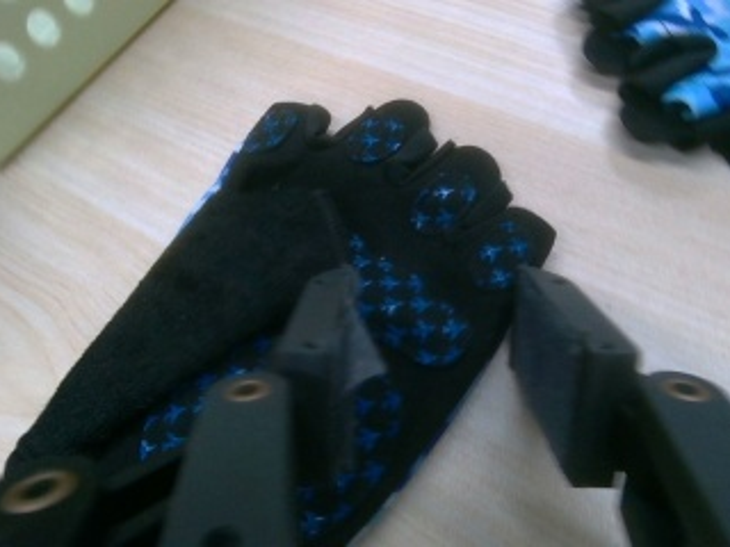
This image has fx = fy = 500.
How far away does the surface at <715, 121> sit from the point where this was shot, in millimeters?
115 mm
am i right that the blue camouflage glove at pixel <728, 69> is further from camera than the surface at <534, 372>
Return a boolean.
true
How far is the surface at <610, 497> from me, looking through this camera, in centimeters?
9.7 cm
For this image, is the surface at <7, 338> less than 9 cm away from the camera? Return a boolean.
false
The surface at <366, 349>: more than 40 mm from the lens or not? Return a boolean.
true
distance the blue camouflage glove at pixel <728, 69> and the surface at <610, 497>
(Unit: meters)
0.106 m
